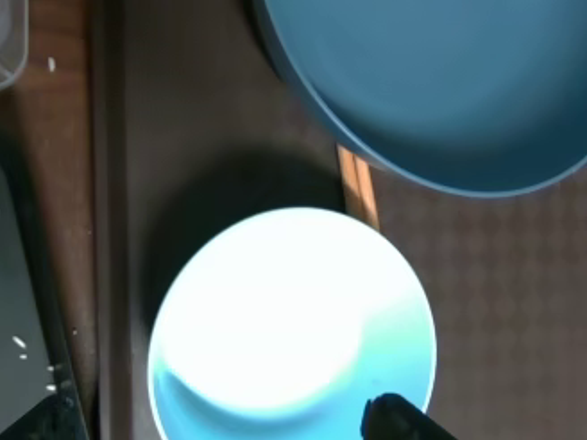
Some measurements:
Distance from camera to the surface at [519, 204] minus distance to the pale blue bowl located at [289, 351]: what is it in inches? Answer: 2.4 inches
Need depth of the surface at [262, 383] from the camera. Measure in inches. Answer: 10.5 inches
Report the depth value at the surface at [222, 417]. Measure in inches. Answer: 10.1 inches
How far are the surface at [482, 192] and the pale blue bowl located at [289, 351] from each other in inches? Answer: 4.3 inches
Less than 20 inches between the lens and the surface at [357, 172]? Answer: yes
